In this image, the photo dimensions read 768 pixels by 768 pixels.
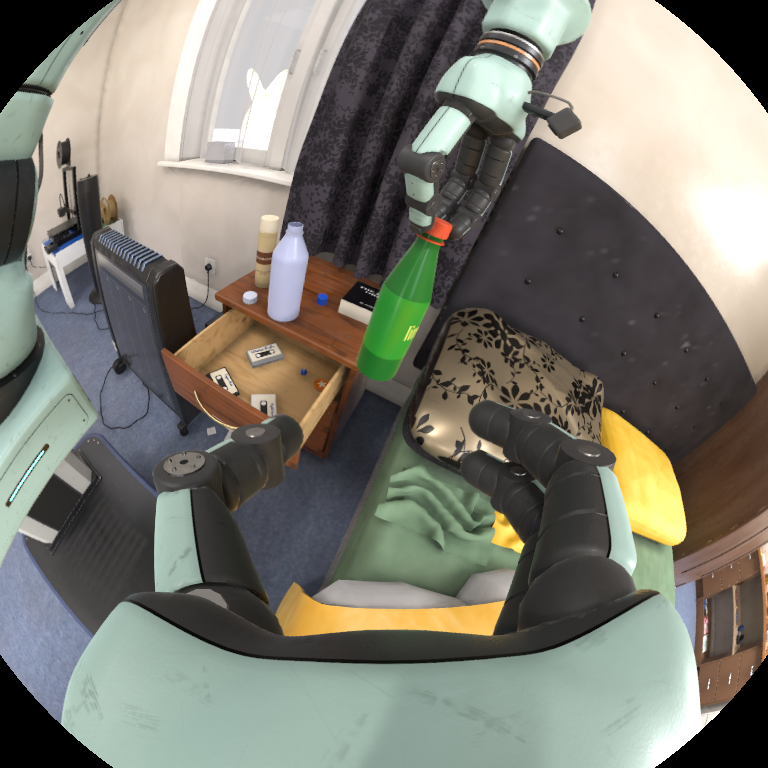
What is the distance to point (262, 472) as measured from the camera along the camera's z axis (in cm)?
10.7

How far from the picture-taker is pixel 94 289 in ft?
3.501

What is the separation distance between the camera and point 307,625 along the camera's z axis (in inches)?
10.64

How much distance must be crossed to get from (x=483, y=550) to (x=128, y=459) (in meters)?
1.180

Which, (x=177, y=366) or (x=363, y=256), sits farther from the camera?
(x=363, y=256)

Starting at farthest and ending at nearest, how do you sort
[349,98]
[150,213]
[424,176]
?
[150,213], [349,98], [424,176]

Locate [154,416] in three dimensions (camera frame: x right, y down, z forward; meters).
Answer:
(-0.921, 0.130, 0.871)

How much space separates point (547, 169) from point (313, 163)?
25.27 inches

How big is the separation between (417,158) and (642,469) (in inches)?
39.48

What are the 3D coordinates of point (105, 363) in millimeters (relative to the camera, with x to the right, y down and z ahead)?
(-1341, -99, 890)

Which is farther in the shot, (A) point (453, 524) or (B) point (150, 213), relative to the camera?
(B) point (150, 213)

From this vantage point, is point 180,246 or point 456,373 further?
point 180,246

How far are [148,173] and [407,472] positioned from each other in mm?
1931

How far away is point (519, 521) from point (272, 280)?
616mm

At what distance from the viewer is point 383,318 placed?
0.311 m

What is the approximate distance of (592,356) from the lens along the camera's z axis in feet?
2.460

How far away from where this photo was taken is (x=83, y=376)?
31.38 inches

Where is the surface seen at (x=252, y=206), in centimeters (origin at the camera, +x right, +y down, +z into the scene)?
(-53.1, -71.7, 90.2)

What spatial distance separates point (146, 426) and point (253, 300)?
0.740m

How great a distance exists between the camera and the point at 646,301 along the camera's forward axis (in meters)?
0.562

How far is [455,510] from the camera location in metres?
0.506

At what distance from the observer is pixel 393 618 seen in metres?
0.286

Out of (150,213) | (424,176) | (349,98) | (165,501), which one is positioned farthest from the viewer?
(150,213)
